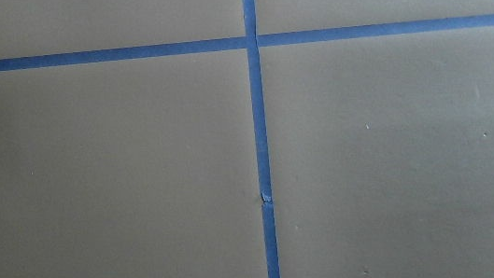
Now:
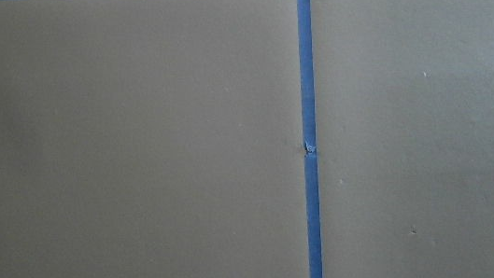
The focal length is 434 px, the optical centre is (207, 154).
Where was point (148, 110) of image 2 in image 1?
[116, 168]
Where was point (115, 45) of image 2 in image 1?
[85, 110]
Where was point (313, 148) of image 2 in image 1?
[269, 198]
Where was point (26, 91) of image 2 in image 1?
[4, 155]
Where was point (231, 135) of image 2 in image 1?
[193, 189]
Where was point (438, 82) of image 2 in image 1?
[380, 134]
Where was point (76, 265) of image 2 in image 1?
out of view
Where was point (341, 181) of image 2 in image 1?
[296, 227]
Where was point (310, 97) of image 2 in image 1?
[264, 151]
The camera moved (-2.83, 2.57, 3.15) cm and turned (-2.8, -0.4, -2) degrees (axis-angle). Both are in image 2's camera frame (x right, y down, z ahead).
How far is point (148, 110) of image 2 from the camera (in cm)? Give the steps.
In image 1: (116, 168)
Lens distortion: small
Without the rotation = (116, 168) rotated by (2.8, 0.4, 2) degrees = (119, 144)
Disparity in y = 144 - 110 = 34 px
Pixels from centre = 144 - 154 = -10 px
Depth = (focal length * move down - pixels from centre * move ahead) / disparity = (434 * 2.57 - (-10) * 3.15) / 34 = (1115.38 - (-31.5)) / 34 = 1146.88 / 34 = 33.7 cm
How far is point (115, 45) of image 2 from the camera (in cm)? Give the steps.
In image 1: (85, 110)
Lens distortion: small
Without the rotation = (85, 110) rotated by (2.8, 0.4, 2) degrees = (89, 84)
Disparity in y = 84 - 45 = 39 px
Pixels from centre = 84 - 154 = -70 px
Depth = (focal length * move down - pixels from centre * move ahead) / disparity = (434 * 2.57 - (-70) * 3.15) / 39 = (1115.38 - (-220.5)) / 39 = 1335.88 / 39 = 34.3 cm
